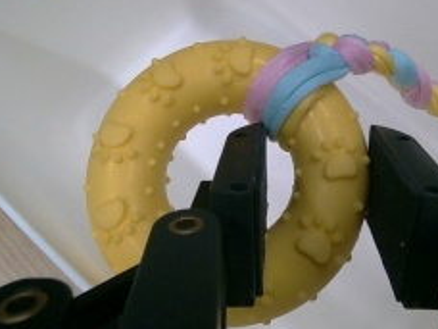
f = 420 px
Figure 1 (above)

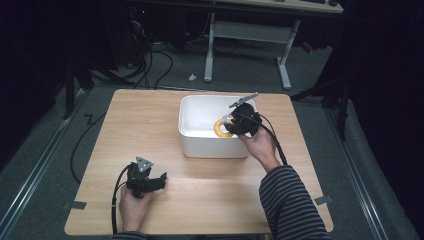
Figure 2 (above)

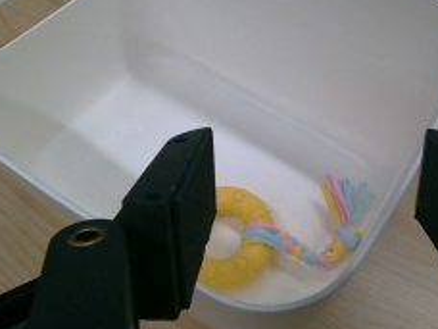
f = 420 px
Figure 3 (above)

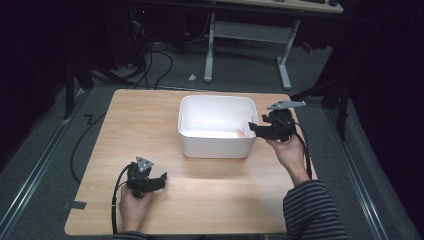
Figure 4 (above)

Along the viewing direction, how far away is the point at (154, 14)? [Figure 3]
The camera depth at the point at (154, 14) is 0.345 m.

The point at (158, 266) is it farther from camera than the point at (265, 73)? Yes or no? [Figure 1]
no

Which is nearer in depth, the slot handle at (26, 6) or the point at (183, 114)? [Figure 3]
Between the point at (183, 114) and the slot handle at (26, 6), the nearer to the camera turns out to be the point at (183, 114).

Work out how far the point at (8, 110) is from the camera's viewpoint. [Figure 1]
In camera coordinates, the point at (8, 110) has a depth of 0.218 m.

